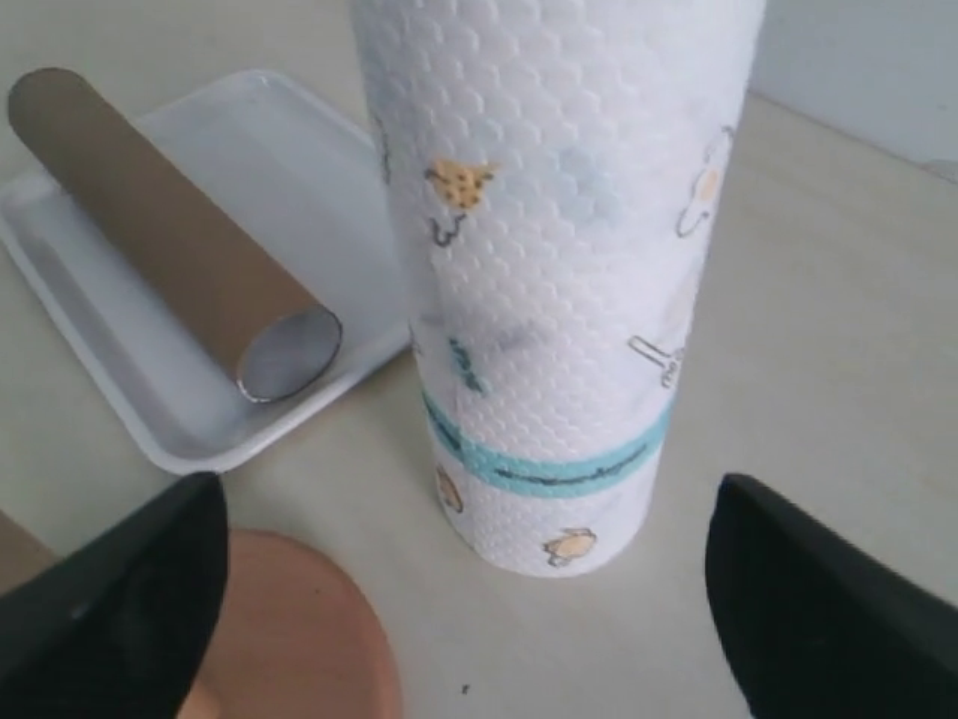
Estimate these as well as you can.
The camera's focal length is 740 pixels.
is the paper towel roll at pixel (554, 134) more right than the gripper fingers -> yes
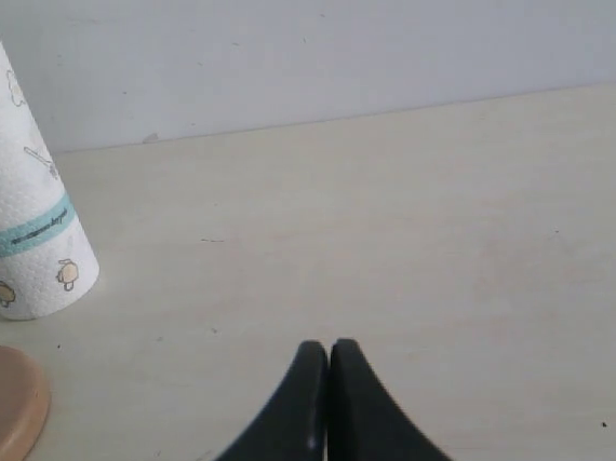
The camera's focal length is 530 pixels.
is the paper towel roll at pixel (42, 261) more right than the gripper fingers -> no
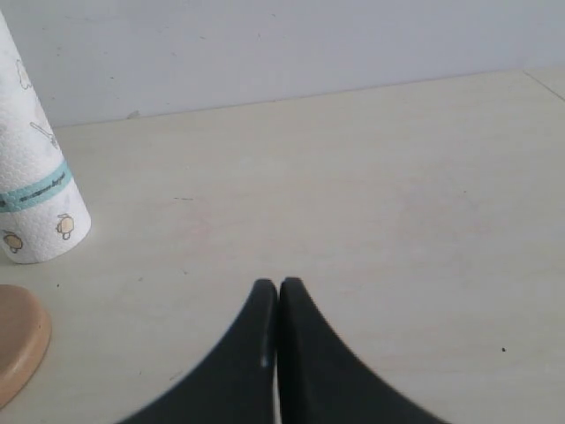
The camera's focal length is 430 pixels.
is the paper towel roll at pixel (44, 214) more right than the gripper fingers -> no
